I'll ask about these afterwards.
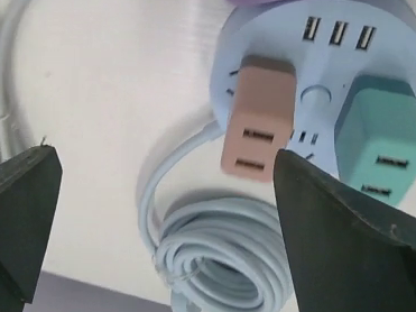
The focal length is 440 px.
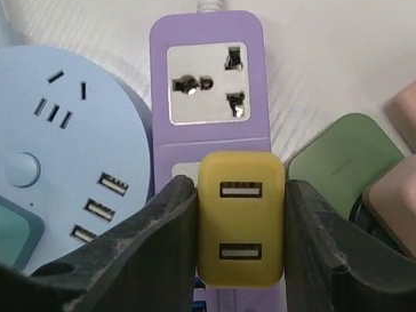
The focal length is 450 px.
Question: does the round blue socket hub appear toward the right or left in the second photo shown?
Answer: Left.

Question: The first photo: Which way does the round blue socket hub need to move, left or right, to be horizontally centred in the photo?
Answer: Left.

